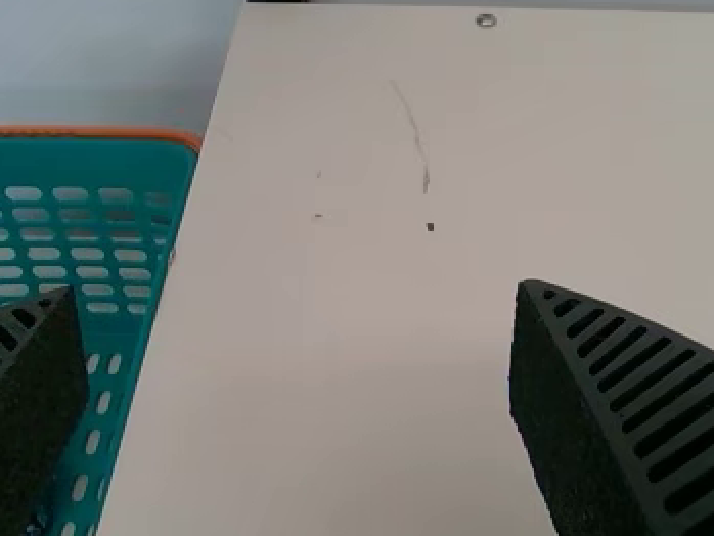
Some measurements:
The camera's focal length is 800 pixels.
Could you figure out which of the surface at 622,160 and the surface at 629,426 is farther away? surface at 622,160
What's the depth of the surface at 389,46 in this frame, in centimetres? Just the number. 52.7
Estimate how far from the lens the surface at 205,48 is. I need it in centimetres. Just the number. 64.7
